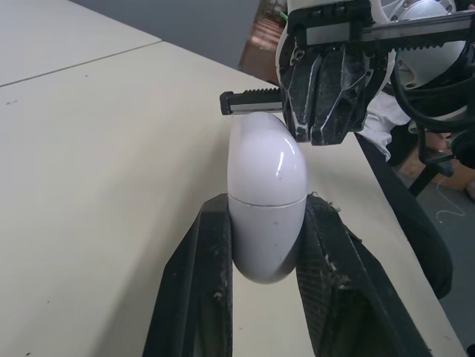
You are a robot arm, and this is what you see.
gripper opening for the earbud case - 1.9 cm
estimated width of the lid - 2.0 cm
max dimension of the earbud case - 4.8 cm
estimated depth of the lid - 7.0 cm
